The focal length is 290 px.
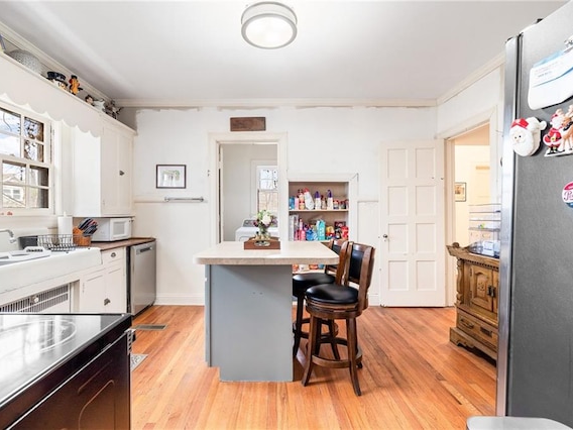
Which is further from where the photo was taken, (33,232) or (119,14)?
(33,232)

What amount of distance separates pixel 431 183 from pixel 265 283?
276cm

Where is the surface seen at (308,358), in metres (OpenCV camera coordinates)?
(0.15, 1.00, 2.04)

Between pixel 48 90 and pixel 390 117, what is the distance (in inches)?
146

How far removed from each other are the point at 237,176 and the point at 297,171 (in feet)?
7.80

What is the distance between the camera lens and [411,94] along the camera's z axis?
12.3ft

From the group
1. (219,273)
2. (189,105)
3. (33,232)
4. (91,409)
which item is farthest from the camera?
(189,105)

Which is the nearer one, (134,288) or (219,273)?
(219,273)

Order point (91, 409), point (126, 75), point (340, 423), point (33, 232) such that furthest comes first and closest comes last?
point (126, 75), point (33, 232), point (340, 423), point (91, 409)

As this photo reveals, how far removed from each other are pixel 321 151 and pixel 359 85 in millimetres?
902

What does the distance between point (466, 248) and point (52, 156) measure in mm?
4130

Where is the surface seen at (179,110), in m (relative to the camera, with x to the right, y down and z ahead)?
(-1.42, -1.38, 3.81)

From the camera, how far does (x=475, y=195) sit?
17.8ft

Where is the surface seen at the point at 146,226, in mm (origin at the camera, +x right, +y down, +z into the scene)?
(-1870, 154, 3834)

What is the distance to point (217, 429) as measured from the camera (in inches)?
63.8

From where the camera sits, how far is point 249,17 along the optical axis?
6.60 feet

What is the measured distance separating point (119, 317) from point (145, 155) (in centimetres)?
340

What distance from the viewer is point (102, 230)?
3.19 m

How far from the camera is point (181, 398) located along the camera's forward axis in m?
1.89

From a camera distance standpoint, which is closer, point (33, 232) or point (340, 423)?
point (340, 423)

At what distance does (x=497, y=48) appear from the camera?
2735 mm

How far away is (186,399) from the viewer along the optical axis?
1.88m

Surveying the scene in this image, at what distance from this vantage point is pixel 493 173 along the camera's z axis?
2.94m
